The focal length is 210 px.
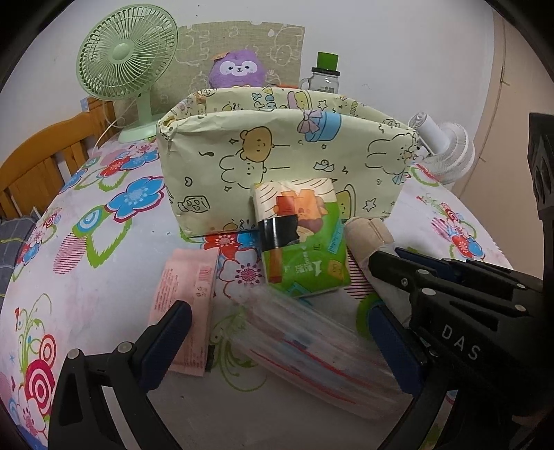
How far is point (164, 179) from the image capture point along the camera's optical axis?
12.3cm

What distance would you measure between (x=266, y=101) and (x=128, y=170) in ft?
0.742

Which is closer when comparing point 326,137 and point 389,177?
point 326,137

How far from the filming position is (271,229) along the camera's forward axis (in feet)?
0.398

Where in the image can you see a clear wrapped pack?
[312, 350]

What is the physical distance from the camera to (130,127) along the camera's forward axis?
1.220 feet

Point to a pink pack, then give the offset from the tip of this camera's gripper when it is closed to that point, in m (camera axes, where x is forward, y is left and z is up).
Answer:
(199,323), offset (-0.018, 0.047, -0.013)

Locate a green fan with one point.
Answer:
(125, 66)

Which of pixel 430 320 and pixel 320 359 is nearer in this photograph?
pixel 430 320

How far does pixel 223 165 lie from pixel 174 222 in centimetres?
9.0

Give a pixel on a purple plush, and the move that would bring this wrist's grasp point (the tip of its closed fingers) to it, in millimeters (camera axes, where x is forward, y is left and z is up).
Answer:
[239,69], offset (245, 94, 443)

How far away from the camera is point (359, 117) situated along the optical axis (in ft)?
0.650

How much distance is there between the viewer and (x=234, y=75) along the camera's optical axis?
374mm

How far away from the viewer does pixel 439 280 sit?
8.4cm

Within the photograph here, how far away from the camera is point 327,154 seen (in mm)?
133

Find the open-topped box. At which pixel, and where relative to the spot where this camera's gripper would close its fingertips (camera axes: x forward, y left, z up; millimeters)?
(284, 156), offset (-2, -4, 89)

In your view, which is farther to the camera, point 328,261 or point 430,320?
point 328,261

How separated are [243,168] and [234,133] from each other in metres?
0.026

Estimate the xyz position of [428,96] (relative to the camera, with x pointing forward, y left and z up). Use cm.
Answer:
(56.4, -62.6, 61.3)

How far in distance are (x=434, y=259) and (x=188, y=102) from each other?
0.242 metres

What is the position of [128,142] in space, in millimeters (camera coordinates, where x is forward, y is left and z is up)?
(349, 335, 224)

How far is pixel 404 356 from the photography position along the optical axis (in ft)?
0.212
